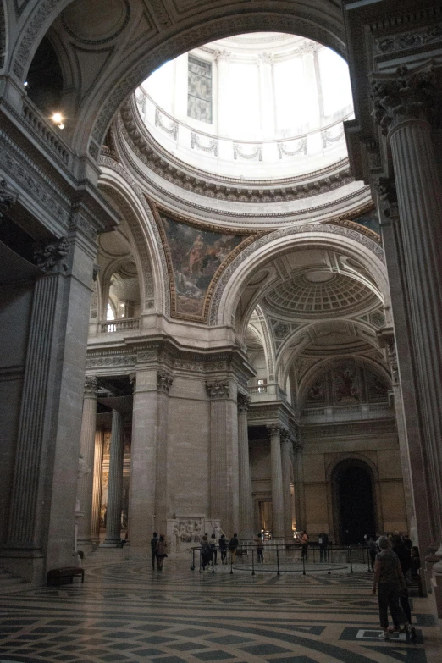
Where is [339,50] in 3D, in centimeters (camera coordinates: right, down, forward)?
(229, -546, 1070)

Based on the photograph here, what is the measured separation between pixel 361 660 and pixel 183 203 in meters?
19.1

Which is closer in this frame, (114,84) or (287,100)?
(114,84)

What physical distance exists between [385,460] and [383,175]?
28.2 metres

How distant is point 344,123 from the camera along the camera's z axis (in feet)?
30.3

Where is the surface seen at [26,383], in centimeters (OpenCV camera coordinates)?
(-351, 93, 996)

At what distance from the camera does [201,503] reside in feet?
63.3

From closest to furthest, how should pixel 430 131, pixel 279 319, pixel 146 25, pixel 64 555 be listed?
1. pixel 430 131
2. pixel 64 555
3. pixel 146 25
4. pixel 279 319

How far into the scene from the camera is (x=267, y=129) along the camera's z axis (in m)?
25.1

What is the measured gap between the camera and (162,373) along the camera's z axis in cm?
1920

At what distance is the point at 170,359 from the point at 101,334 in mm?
2845

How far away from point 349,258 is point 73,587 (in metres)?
17.4

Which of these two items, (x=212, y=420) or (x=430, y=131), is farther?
(x=212, y=420)

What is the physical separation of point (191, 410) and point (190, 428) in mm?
693

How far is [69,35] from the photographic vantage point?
11.6 metres

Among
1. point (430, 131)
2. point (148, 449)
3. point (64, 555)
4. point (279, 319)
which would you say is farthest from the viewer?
point (279, 319)

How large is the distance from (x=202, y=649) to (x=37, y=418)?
240 inches

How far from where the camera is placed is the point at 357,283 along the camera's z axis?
27.7 meters

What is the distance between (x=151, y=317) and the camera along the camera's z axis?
65.3 feet

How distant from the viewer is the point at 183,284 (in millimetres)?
21406

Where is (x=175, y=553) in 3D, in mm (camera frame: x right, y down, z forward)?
(-1473, 7215, 17938)

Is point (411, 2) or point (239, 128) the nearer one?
point (411, 2)

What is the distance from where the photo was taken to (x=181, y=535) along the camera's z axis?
18375 mm
